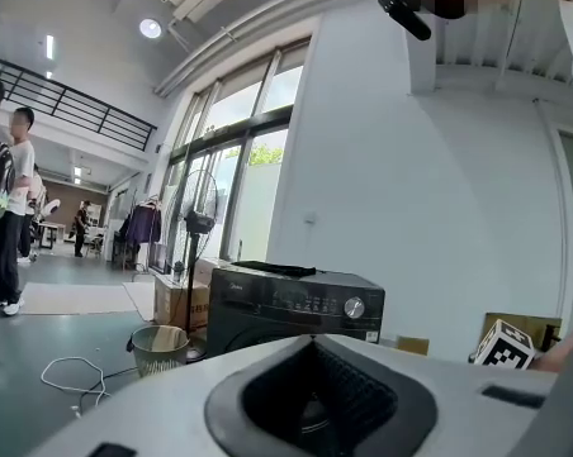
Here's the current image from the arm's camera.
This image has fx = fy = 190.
how far away is pixel [361, 234] from the camera in this shot
Reply in plain English.
It's roughly 1.32 meters from the lens.
farther from camera: the machine @ [294, 300] or pixel [150, 108]? Reply in plain English.
Pixel [150, 108] is farther.
which one is more distant pixel [453, 289] or pixel [332, 208]
Reply in plain English.
Pixel [332, 208], I'd say.
Please tell me the depth of pixel [453, 146] as seen from the camera. Reply in plain English.
1.04 meters or so.
For this image, determine the depth of pixel [279, 222]. Reply in plain English.
1.72 meters from the camera.
